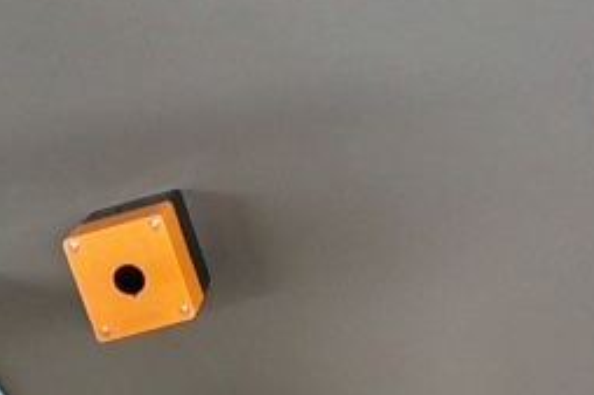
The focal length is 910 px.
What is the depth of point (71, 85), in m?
0.648
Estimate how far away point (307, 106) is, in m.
0.650
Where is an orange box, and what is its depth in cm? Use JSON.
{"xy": [136, 260], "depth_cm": 60.5}
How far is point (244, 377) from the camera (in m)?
0.691
